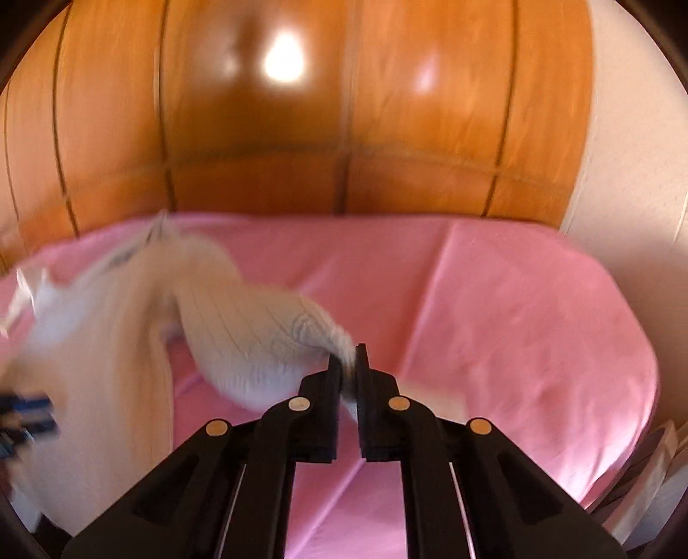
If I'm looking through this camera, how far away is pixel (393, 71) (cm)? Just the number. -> 33.9
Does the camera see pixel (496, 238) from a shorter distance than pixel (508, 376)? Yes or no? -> No
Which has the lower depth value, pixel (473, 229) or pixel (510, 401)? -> pixel (510, 401)
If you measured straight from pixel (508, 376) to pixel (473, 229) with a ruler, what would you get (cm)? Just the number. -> 32.1
